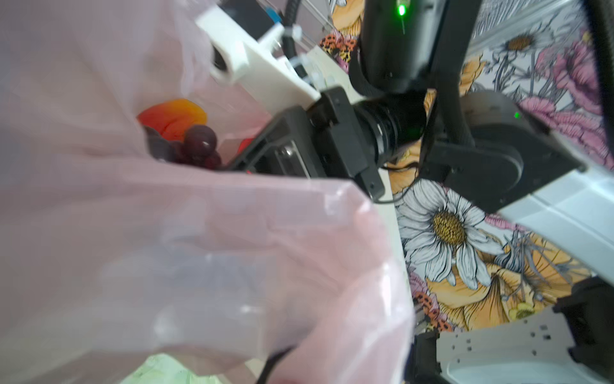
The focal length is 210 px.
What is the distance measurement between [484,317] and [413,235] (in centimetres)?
26.7

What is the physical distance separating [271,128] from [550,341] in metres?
0.42

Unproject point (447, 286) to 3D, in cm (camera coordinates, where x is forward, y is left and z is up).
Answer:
(66.9, -45.7, -29.3)

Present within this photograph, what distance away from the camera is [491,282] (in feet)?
1.97

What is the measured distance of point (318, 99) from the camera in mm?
122

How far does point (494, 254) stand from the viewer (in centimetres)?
60.6

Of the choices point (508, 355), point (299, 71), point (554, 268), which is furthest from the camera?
point (554, 268)

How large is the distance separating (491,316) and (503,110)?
699mm

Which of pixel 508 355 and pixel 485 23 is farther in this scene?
pixel 485 23

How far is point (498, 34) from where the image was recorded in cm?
66.3

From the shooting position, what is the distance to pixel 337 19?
0.59 metres

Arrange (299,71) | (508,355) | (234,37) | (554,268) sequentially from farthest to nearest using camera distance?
(554,268) > (508,355) > (299,71) > (234,37)

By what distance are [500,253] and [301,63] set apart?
2.495 feet

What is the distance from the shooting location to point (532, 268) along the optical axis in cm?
55.3

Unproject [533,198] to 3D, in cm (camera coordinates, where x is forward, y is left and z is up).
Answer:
(15.8, -17.1, -0.9)

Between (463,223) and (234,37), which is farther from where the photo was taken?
(463,223)

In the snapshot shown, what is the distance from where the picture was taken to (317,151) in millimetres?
123

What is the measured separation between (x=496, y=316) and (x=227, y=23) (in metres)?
0.85

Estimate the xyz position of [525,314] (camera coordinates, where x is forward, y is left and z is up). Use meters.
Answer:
(0.552, -0.578, -0.310)

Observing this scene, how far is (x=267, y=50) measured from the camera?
13.2cm

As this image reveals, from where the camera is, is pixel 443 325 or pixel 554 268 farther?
pixel 443 325

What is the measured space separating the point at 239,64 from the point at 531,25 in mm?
963

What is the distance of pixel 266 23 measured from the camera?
130 millimetres
